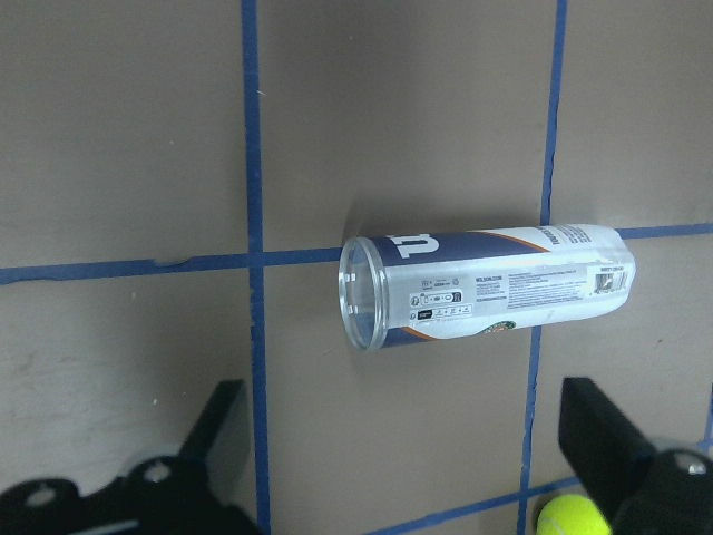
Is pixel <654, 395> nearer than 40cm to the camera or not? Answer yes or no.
No
